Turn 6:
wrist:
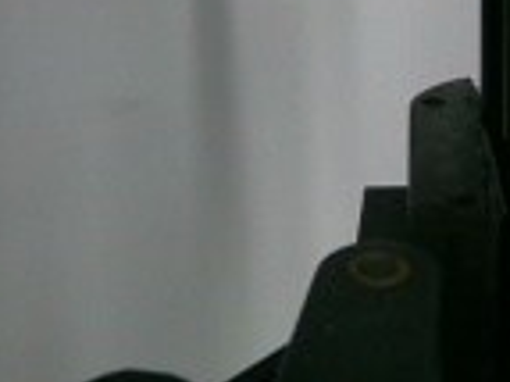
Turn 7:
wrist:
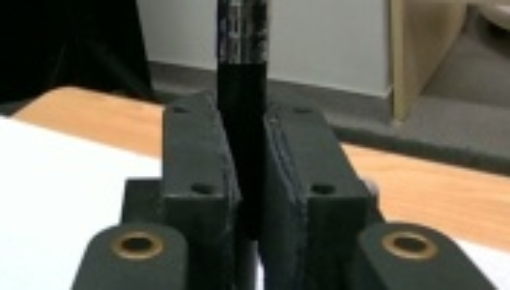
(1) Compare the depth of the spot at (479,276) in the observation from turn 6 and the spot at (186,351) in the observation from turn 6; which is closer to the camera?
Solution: The spot at (479,276) in the observation from turn 6.
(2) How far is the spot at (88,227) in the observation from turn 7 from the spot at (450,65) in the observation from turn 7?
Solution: 154.2cm.
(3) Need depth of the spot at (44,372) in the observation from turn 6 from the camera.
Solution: 15.7cm.
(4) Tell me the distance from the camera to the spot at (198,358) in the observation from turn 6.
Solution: 16.2cm.
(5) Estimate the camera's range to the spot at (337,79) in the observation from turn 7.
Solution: 161.7cm.
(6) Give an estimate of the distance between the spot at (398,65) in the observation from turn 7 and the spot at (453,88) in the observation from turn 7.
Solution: 25.3cm.
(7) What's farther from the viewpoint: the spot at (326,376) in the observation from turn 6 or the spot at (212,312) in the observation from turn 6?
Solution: The spot at (212,312) in the observation from turn 6.
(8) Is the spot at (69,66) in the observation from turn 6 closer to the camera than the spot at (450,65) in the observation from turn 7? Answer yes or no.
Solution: Yes.
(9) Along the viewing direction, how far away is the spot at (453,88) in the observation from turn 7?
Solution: 170.3cm.
